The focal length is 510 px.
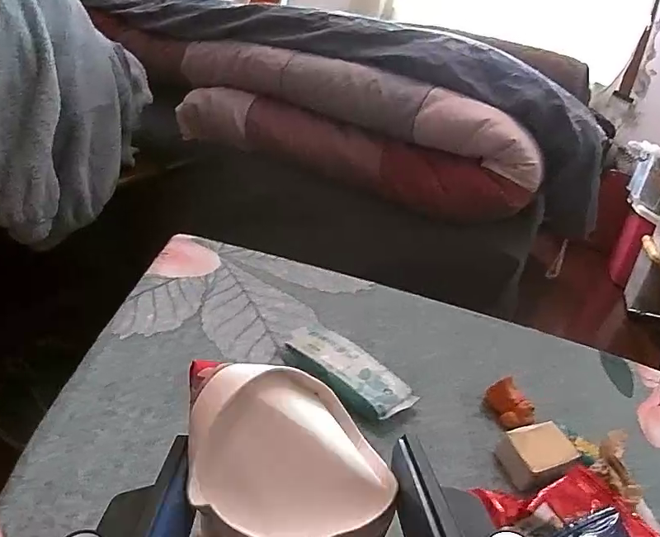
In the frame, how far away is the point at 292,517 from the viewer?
0.293 feet

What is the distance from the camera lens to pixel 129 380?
28.0 centimetres

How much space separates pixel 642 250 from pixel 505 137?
2.02 meters

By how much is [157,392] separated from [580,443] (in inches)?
11.65

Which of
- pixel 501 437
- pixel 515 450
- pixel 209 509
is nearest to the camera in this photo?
pixel 209 509

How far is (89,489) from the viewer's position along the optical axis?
0.21m

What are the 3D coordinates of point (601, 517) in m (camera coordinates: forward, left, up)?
(0.187, -0.128, -0.110)

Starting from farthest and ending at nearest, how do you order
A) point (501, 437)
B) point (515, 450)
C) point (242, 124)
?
point (242, 124) → point (501, 437) → point (515, 450)

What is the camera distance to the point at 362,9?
309.4 cm

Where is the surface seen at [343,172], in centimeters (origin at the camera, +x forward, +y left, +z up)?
(69.1, -2.0, 13.3)

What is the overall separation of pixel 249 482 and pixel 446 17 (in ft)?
11.05

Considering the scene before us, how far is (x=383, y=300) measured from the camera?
1.475 feet

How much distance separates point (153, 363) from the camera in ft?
0.98

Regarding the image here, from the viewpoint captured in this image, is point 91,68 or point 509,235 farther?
point 509,235

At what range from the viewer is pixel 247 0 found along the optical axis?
2.97 meters

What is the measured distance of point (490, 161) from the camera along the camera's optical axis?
615 mm

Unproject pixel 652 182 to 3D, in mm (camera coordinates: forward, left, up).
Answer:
(2131, -1616, 466)

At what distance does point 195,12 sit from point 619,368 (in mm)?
814

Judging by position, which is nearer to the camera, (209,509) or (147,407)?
(209,509)

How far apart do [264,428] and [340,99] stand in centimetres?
63.9

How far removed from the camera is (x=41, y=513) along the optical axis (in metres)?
0.19

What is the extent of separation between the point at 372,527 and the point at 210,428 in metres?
0.04

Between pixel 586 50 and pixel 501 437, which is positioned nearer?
pixel 501 437
